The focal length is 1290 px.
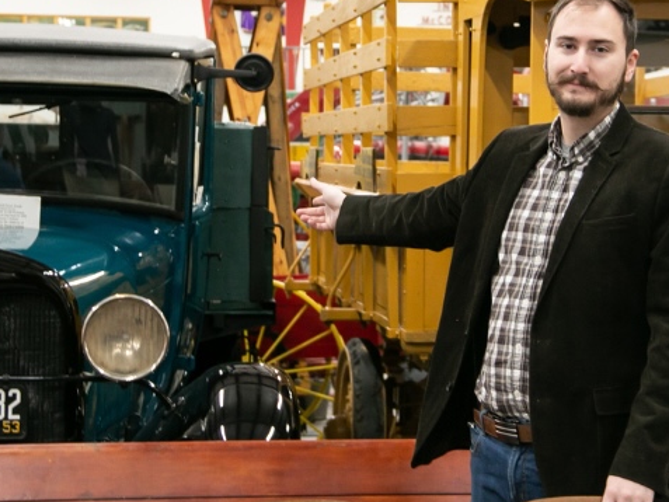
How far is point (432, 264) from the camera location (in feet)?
16.1

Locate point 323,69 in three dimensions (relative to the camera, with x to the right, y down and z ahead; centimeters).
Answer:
(-6, -95, 672)

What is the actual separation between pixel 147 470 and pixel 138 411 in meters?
1.00

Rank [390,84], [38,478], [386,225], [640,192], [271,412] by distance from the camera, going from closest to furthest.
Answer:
[640,192] → [386,225] → [38,478] → [271,412] → [390,84]

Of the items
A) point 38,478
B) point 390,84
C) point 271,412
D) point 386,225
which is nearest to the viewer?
point 386,225

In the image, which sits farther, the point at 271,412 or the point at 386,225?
the point at 271,412

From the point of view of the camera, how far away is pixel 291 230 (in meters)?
7.75

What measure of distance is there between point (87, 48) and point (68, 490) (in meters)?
1.82

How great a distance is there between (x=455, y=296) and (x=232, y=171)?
10.4ft

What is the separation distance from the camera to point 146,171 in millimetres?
4778

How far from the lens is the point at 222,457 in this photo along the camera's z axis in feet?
11.7

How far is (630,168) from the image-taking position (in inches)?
93.0

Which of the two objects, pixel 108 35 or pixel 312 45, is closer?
pixel 108 35

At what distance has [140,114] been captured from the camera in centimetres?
476

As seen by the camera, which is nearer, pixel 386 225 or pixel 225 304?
pixel 386 225

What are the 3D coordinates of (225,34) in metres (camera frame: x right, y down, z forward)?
(-0.68, -1.34, 7.94)

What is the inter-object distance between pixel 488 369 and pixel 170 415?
2098mm

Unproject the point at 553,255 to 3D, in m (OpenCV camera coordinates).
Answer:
(0.41, 0.01, 2.39)

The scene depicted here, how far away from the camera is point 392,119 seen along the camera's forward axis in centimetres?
517

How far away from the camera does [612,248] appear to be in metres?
2.35

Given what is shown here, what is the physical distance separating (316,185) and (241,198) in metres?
2.65

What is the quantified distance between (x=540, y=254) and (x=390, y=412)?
3707mm

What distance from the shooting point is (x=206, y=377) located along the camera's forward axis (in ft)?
14.8
